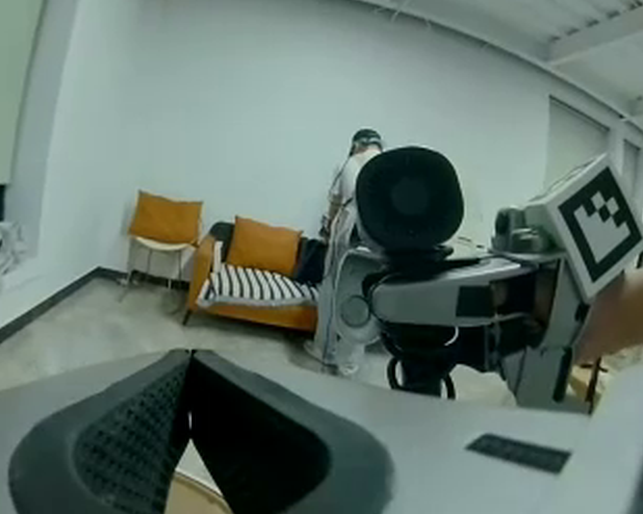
[INFO] farther one between the spot at (111, 352) and the spot at (98, 198): The spot at (98, 198)
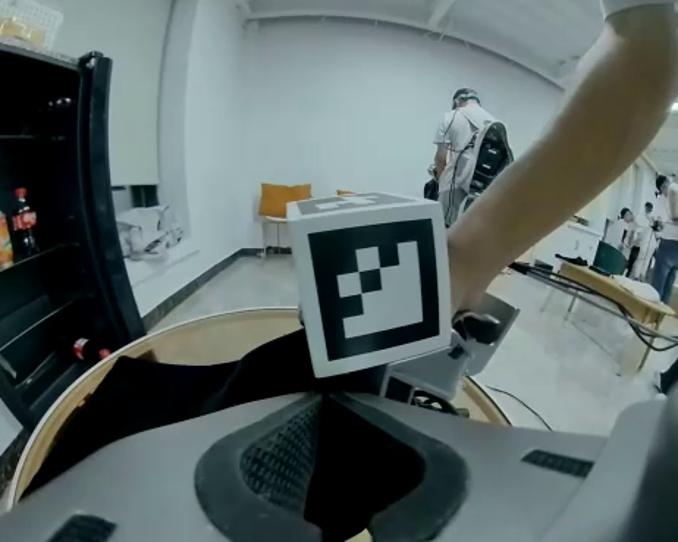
[INFO] farther one between the spot at (421, 288) and the spot at (245, 102): The spot at (245, 102)
